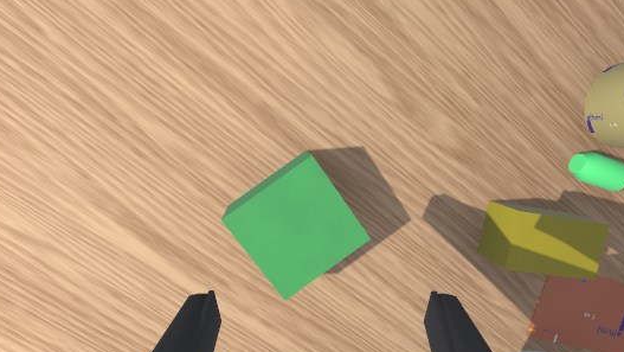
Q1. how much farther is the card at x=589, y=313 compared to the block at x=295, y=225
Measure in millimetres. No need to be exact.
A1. 66 millimeters

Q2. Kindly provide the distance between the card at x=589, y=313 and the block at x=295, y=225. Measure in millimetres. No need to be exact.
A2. 227 millimeters

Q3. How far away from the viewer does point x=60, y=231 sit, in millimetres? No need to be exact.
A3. 212 millimeters

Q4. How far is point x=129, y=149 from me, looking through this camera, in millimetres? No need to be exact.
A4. 210 millimeters

